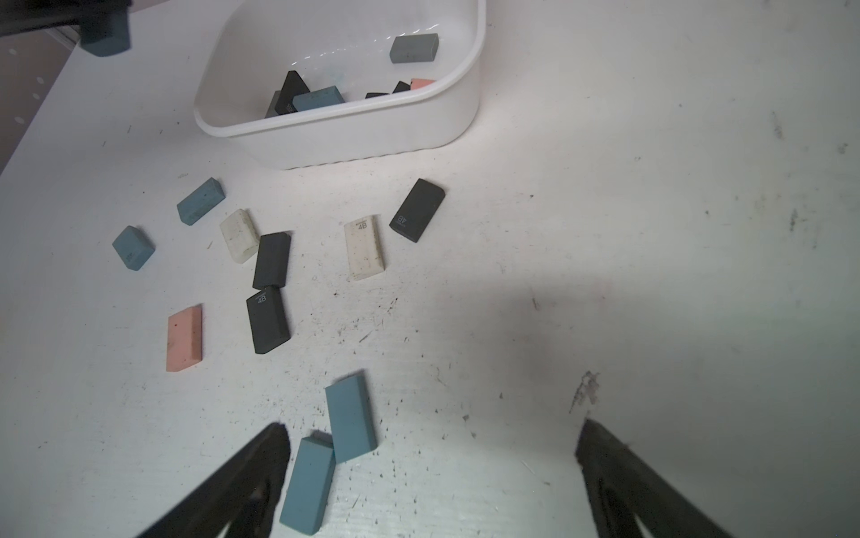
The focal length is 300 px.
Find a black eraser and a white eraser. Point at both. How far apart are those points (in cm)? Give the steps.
Black eraser: at (416, 211), depth: about 23.5 cm
White eraser: at (363, 240), depth: about 23.8 cm
Gap in the image plane: about 4.7 cm
Depth gap = 23.8 - 23.5 = 0.3 cm
Distance = sqrt(gap in the image plane^2 + depth gap^2) = sqrt(4.7^2 + 0.3^2) = 4.7 cm
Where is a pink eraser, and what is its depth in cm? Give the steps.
Position in the image: (186, 322)
Opposite edges: (184, 310), (184, 369)
Size in the image = 369 - 310 = 59 px
Real size: about 4.6 cm
Depth = focal length * real size / size in the image = 300 * 4.6 / 59 = 23.4 cm
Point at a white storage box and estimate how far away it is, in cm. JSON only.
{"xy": [329, 40], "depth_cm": 32.2}
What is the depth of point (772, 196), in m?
0.187
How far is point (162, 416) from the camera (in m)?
0.243
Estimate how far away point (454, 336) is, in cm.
20.7
